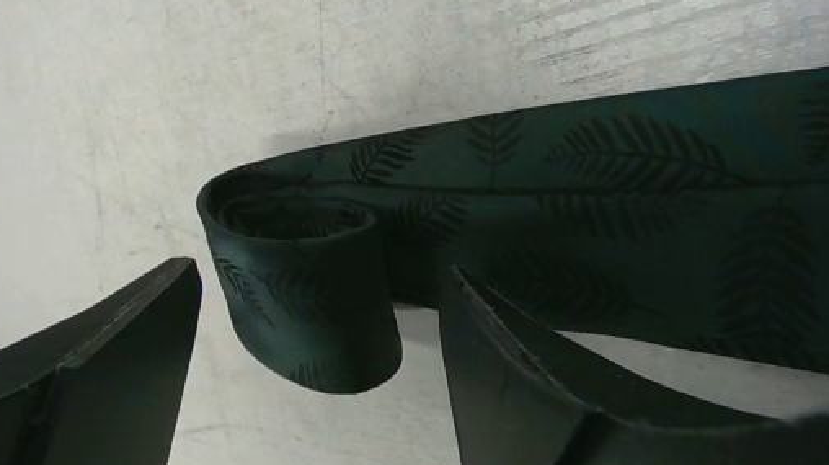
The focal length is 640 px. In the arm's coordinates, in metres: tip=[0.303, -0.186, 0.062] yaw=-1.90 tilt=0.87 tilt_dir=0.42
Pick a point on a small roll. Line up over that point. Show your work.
Small roll: at (309, 297)
Where the gripper would land: (341, 267)
Error right in the image ≈ -0.006 m
Error up in the image ≈ -0.007 m
Image right, in the arm's axes = (cos(yaw), sin(yaw)) = (cos(-1.90), sin(-1.90)) = (-0.323, -0.946)
Image up, in the arm's axes = (-sin(yaw), cos(yaw)) = (0.946, -0.323)
Move = error right · image right + error up · image up = -0.006 · (-0.323, -0.946) + (-0.007) · (0.946, -0.323) = (-0.005, 0.008) m
Goal = tip + move = (0.303, -0.186) + (-0.005, 0.008) = (0.298, -0.178) m
Distance to move = √((-0.005)² + 0.008²) = 0.009 m
Already lined up (within 0.02 m)? 0.009 < 0.02, so yes
